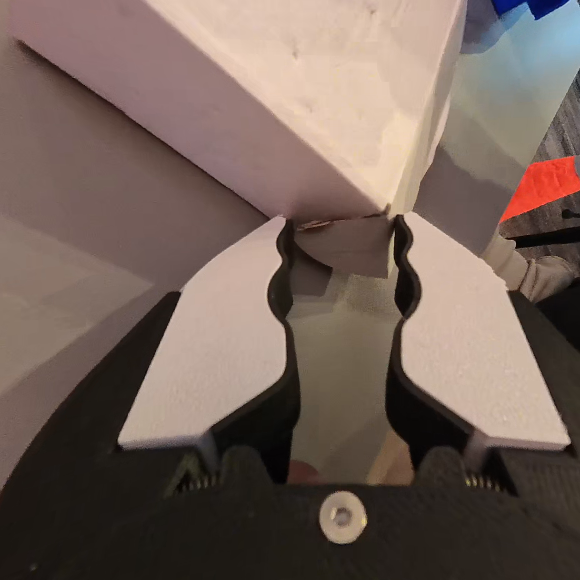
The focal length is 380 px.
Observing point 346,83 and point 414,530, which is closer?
point 414,530

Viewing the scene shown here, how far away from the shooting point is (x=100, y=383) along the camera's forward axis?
0.08m

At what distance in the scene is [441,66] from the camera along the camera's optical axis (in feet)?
0.47

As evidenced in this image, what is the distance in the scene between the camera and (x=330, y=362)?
0.551ft

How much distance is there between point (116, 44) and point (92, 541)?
0.10m

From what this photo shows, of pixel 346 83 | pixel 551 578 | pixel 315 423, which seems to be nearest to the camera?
pixel 551 578

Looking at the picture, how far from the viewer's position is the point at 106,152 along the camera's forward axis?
0.12 metres

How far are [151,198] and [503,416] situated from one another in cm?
11.8

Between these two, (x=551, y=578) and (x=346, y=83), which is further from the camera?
(x=346, y=83)

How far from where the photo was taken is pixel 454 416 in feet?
0.21

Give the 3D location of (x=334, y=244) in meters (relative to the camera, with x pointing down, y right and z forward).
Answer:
(-0.018, 0.018, 0.143)

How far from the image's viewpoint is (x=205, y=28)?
0.280 ft

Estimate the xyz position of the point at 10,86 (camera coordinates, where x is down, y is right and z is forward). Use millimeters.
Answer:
(-57, -75, 113)

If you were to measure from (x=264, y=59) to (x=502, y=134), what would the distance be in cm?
26.5

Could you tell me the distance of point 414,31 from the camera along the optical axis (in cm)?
13.3

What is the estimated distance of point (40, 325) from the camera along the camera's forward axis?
115mm

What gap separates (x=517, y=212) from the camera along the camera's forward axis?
1.43m

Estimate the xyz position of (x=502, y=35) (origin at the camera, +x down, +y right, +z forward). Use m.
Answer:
(-0.227, 0.190, 0.294)

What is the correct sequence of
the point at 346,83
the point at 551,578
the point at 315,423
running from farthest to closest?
the point at 315,423 → the point at 346,83 → the point at 551,578

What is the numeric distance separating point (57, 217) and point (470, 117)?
0.26 meters

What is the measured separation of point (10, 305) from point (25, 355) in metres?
0.01

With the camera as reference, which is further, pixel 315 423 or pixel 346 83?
pixel 315 423

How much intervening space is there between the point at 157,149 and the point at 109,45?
0.04m
